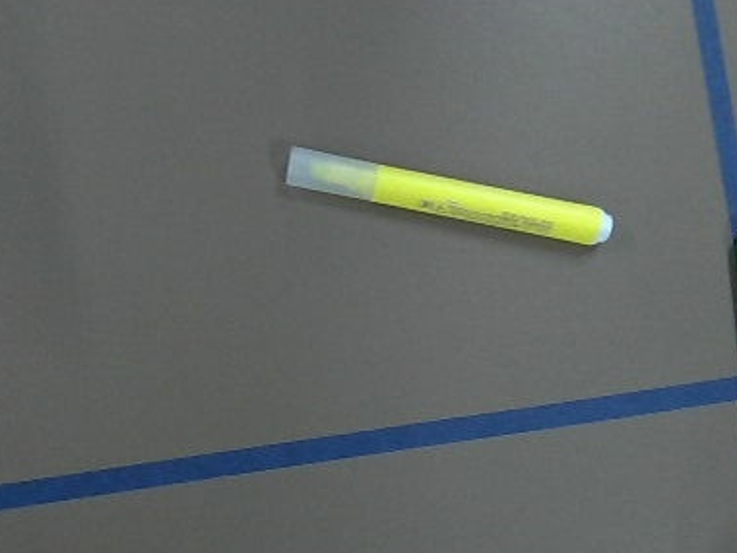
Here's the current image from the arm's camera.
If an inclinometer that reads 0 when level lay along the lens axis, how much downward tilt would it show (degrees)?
83
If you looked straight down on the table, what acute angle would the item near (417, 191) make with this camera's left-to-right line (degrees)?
11
